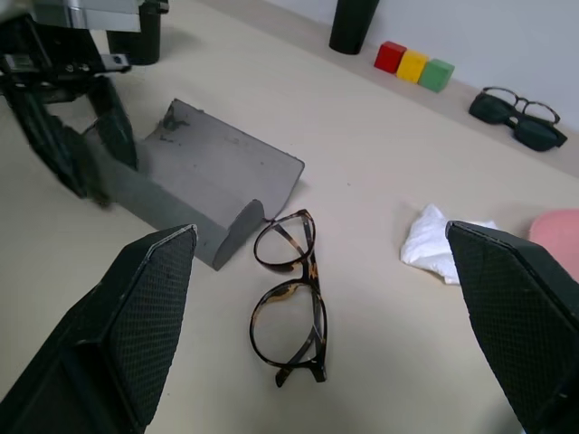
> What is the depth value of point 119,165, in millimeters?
The camera is 250 millimeters from point 119,165.
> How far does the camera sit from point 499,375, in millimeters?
76 millimeters from the camera.
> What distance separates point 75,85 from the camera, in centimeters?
I'd say 24.5 centimeters.
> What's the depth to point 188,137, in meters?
Somewhere near 0.348 meters.
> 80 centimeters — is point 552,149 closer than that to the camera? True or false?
true
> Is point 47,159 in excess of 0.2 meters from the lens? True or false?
true
